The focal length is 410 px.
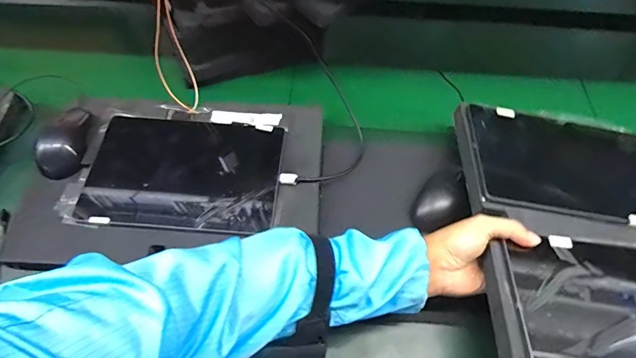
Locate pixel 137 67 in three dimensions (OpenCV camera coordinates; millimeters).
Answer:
(-287, -177, 655)

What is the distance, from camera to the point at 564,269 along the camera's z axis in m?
0.428

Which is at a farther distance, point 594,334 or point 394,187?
point 394,187

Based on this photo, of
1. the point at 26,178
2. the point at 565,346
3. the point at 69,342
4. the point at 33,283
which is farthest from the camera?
the point at 26,178

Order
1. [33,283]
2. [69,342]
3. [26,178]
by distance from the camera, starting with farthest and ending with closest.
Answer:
[26,178] → [33,283] → [69,342]

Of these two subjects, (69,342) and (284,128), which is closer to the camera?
(69,342)

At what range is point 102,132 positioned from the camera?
567mm

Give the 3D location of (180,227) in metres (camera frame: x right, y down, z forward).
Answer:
(-0.171, 0.060, 0.512)

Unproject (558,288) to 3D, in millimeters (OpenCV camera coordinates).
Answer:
(241, 109, 412)

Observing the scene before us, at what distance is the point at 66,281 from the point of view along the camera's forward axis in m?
0.290

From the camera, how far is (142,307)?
0.292 m

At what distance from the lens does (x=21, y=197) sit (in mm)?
526

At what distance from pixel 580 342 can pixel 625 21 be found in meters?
0.744

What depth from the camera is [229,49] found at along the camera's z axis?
2.088ft

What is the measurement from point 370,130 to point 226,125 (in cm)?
21.5

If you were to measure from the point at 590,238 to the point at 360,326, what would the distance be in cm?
27.5

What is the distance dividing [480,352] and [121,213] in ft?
1.509

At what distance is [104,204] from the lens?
0.516m

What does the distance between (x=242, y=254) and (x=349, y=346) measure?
0.196 m

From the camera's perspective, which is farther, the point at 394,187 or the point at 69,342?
the point at 394,187

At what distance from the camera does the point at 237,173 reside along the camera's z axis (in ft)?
1.782

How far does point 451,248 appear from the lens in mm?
439

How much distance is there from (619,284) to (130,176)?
57.7 centimetres
